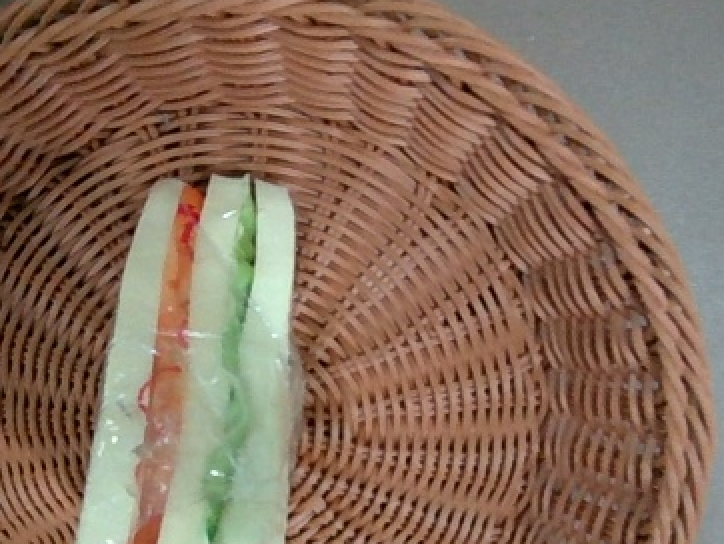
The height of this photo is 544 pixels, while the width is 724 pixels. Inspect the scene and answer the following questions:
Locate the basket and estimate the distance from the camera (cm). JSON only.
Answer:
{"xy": [509, 339], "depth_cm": 27.4}

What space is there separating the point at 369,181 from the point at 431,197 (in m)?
0.022

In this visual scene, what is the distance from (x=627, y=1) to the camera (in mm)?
270

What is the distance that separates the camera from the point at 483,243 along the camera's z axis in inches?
10.67

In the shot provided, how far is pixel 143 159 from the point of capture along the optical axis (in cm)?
26.2

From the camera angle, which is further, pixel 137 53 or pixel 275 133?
pixel 275 133

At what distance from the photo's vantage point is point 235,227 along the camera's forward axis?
237 mm

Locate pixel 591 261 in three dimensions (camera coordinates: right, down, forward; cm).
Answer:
(6.8, -0.3, 24.1)

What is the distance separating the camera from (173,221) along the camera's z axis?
0.237 m

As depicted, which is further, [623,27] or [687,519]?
[623,27]

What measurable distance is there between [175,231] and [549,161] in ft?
0.362

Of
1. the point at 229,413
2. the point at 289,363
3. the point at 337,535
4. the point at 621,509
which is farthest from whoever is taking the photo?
the point at 337,535

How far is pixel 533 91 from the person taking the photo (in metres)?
0.222

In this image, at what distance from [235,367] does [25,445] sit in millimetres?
117

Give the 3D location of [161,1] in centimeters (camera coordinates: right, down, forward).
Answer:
(-5.6, -7.5, 21.5)

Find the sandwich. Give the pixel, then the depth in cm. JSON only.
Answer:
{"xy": [193, 437], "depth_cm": 19.3}

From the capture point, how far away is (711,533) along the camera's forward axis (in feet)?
0.987

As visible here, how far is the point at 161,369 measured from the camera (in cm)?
20.3

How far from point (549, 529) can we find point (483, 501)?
0.079 feet
